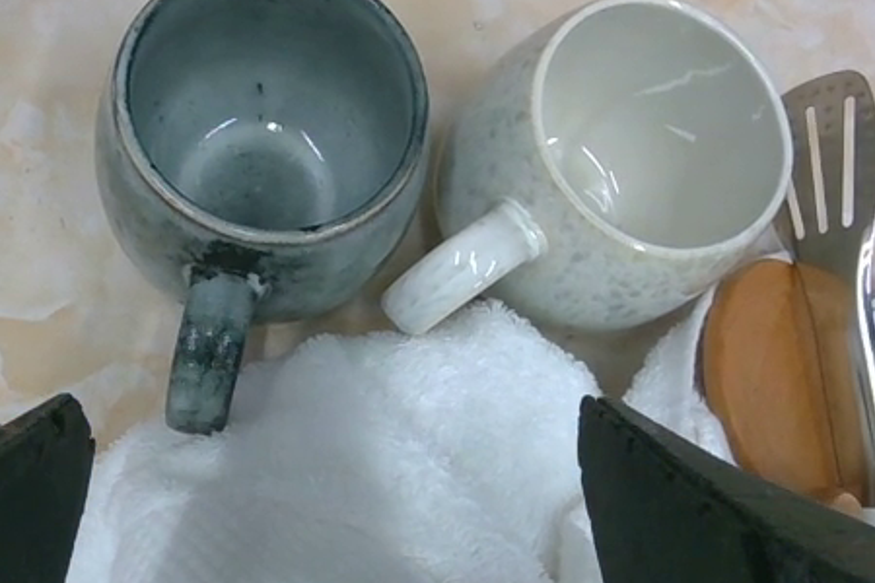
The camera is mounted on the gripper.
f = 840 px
Question: From the camera's view, is it untrue that the white mug near (632, 154) is not to the right of the grey mug near (263, 135)?
Answer: yes

Question: Suppose the grey mug near (263, 135) gets towed away from the white mug near (632, 154). Which side of the grey mug near (263, 135) is at the front, right or left?
Answer: left

